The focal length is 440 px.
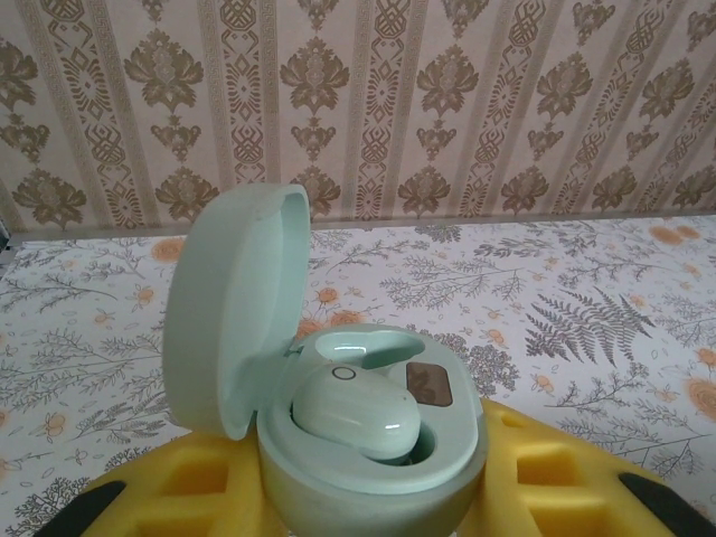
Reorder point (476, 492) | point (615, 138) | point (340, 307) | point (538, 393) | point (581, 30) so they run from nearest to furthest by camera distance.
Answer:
1. point (476, 492)
2. point (538, 393)
3. point (340, 307)
4. point (581, 30)
5. point (615, 138)

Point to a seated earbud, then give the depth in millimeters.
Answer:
(356,416), 65 millimeters

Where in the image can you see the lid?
(229, 319)

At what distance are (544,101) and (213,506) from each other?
549 mm

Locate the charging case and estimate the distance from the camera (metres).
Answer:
[369,476], 0.059 metres

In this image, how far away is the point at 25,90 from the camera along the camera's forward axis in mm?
397

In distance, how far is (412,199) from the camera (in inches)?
22.00

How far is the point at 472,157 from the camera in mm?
534

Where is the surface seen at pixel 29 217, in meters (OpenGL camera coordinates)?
(-0.370, 0.058, -0.481)

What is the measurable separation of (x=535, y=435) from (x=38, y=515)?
32.7 centimetres

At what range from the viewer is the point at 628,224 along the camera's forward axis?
1.921ft

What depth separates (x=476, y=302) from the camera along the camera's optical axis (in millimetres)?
446

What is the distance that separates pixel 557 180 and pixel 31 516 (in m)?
0.624

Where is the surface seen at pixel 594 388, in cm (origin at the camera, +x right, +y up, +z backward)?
(20.4, -10.5, -38.0)

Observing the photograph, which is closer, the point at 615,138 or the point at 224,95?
the point at 224,95

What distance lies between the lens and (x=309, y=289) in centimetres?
43.6

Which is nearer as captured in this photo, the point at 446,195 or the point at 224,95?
the point at 224,95

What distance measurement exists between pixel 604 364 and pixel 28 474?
46.3 centimetres

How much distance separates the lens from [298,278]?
0.347 feet

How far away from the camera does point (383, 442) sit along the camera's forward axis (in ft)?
0.209
